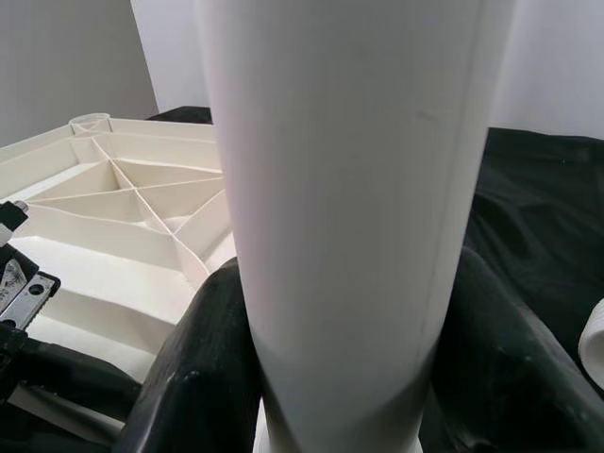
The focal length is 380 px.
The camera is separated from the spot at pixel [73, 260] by 299 mm.
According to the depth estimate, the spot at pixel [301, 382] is 60 mm from the camera.
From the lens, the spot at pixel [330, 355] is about 56 mm away.
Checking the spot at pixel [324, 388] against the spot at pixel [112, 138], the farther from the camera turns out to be the spot at pixel [112, 138].
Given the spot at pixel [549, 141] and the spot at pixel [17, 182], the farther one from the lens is the spot at pixel [549, 141].
